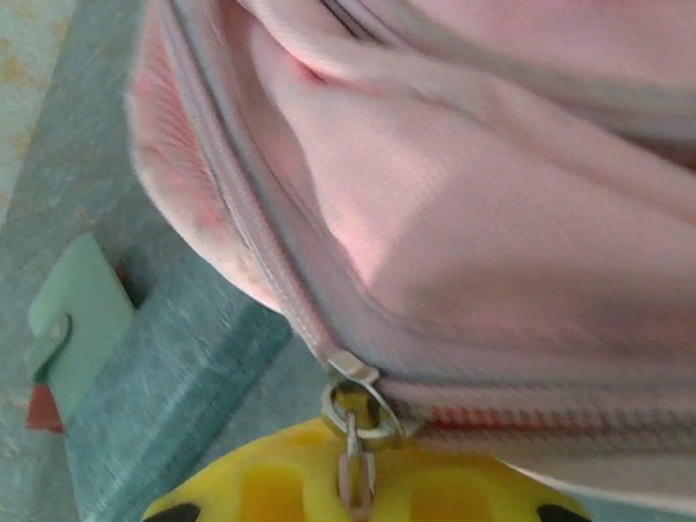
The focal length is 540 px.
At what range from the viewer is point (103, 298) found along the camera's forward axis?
1.104ft

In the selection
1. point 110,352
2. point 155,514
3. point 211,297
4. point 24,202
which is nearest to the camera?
point 155,514

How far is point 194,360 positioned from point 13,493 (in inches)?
10.20

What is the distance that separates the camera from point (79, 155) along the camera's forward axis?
18.55 inches

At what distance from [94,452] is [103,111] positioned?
0.30m

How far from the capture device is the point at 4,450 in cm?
42.3

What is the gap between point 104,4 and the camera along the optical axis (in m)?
0.52

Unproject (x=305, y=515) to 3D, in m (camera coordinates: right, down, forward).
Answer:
(-0.005, 0.031, 0.067)

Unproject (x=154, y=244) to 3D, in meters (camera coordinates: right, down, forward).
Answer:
(-0.126, -0.011, 0.355)

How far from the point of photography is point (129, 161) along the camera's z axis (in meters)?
0.41

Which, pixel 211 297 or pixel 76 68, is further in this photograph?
pixel 76 68

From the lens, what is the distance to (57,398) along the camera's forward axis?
33.4 centimetres

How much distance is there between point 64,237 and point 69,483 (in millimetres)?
195

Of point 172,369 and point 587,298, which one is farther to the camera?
point 172,369

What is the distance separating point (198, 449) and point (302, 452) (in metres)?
0.21

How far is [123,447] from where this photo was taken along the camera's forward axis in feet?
0.86

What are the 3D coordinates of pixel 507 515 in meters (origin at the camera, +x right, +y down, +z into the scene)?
(0.018, 0.029, 0.062)

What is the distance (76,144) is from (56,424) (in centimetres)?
24.9

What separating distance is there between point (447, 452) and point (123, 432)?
9.15 inches

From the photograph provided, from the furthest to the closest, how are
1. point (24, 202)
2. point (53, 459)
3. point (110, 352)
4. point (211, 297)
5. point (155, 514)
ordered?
point (24, 202) → point (53, 459) → point (110, 352) → point (211, 297) → point (155, 514)

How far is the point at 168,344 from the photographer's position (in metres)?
0.26

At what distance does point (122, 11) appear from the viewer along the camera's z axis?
1.613 ft

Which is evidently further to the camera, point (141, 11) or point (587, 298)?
point (141, 11)
